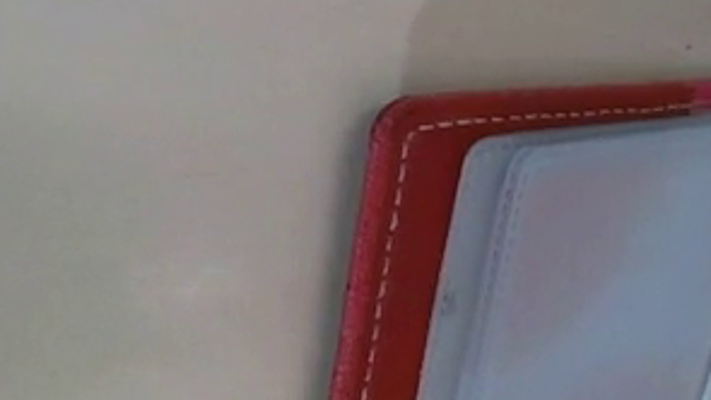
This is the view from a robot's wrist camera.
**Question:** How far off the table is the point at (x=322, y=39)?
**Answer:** It's 0 mm up.

